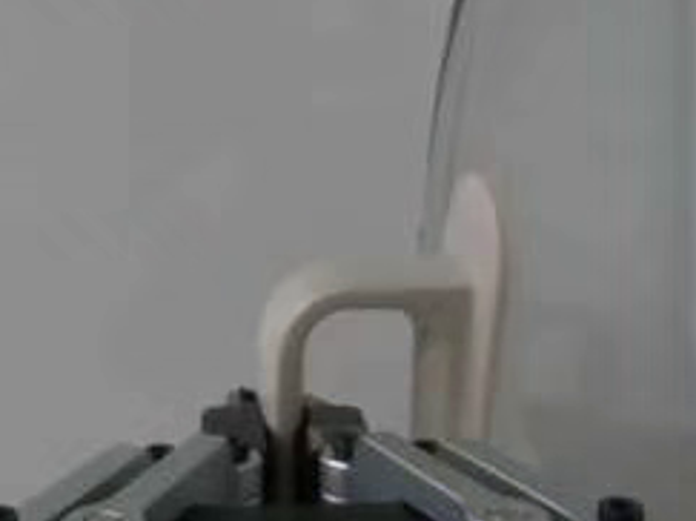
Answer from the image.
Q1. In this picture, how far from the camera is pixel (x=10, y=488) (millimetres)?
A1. 635 millimetres.

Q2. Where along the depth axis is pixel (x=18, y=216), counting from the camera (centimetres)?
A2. 56.7 centimetres.

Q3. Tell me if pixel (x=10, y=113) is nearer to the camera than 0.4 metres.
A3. No.

